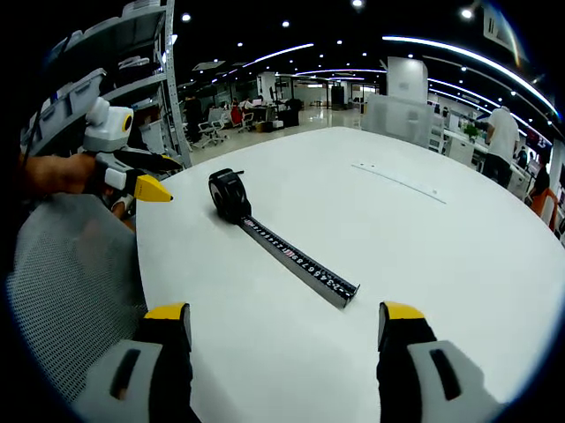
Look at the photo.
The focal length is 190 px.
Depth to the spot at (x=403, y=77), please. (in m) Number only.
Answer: 3.53
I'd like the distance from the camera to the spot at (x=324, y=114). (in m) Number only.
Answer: 5.12
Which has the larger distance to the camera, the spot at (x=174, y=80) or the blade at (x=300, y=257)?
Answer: spot at (x=174, y=80)
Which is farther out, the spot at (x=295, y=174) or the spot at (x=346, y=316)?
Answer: spot at (x=295, y=174)
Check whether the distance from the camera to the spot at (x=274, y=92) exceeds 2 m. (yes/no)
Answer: Yes
